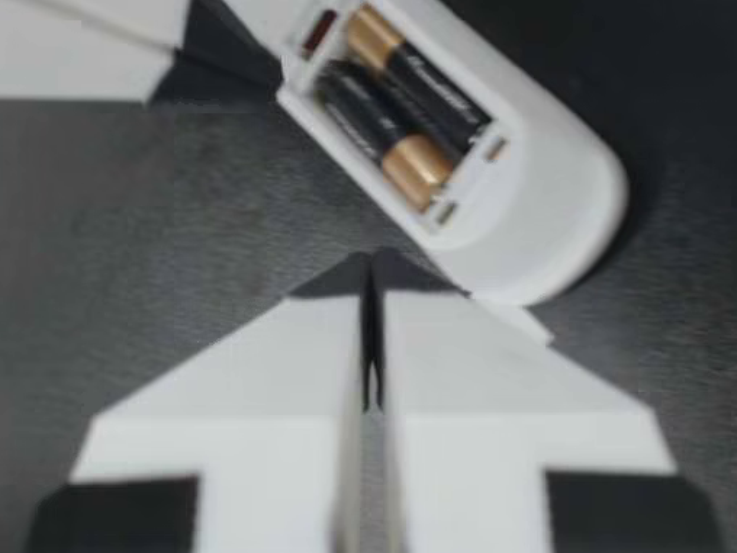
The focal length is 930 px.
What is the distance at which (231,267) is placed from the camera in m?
0.297

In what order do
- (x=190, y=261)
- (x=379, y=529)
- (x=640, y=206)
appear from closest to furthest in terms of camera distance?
(x=640, y=206) < (x=379, y=529) < (x=190, y=261)

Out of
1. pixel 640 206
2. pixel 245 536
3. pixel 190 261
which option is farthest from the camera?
pixel 190 261

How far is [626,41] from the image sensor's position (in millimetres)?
221

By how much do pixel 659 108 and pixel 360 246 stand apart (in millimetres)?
92

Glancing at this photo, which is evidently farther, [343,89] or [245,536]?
[343,89]

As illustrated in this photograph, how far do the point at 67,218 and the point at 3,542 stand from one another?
138 millimetres

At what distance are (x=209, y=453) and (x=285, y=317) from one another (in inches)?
1.27

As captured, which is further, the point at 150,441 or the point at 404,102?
the point at 404,102

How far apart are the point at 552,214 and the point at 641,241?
0.079ft

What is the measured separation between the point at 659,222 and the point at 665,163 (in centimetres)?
1.4

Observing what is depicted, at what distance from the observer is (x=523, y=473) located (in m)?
0.063

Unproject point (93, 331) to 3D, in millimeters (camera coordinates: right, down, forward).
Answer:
(-101, 20, 337)

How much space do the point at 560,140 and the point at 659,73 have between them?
0.098 feet

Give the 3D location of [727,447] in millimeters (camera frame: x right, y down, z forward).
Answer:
(82, 39, 212)

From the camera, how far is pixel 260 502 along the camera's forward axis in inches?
2.39

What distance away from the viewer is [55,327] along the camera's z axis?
1.144 ft

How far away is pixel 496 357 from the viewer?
0.081m

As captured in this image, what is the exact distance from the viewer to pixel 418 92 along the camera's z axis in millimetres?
228

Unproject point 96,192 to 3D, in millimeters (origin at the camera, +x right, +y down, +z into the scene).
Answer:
(-98, -30, 333)

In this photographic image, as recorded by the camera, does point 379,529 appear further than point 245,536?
Yes

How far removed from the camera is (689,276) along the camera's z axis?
215mm

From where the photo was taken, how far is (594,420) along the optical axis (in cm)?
6.7
